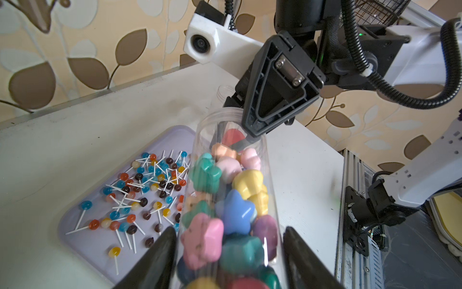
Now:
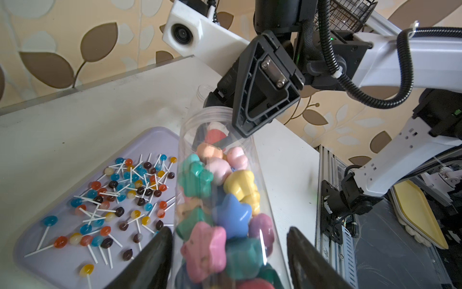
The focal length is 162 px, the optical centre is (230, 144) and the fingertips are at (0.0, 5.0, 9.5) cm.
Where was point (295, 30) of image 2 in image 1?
[319, 28]
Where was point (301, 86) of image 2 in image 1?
[320, 84]
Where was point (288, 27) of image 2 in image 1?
[312, 25]
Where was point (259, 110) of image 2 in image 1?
[273, 110]
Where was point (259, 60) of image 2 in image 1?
[272, 60]
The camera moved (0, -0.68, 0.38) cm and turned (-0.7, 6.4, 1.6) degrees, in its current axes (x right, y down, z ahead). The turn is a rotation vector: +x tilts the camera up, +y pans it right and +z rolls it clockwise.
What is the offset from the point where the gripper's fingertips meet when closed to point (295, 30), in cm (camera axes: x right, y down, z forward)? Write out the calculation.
Same point in image 1: (319, 28)
Lens distortion: small
Corrected for the turn = (319, 28) rotated by (0.7, -6.4, -1.6) degrees = (294, 29)
Parallax in x = 294 - 295 = -1 px, too small to triangulate
Estimated depth ≈ 16.7 cm
Right of the camera ≈ 6.7 cm
Down from the camera ≈ -11.0 cm
Offset = (right, down, depth) - fingertips = (6.7, -11.0, 16.7) - (0.0, 5.0, 9.5) = (6.7, -16.0, 7.2) cm
Between the fingers? no
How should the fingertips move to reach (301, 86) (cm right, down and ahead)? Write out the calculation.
Same point in image 1: (320, 84)
Lens distortion: small
Corrected for the turn = (320, 84) rotated by (0.7, -6.4, -1.6) degrees = (296, 83)
Parallax in x = 296 - 301 = -5 px, too small to triangulate
Estimated depth ≈ 16.2 cm
Right of the camera ≈ 7.1 cm
Down from the camera ≈ -5.4 cm
Offset = (right, down, depth) - fingertips = (7.1, -5.4, 16.2) - (0.0, 5.0, 9.5) = (7.1, -10.4, 6.7) cm
Between the fingers? no
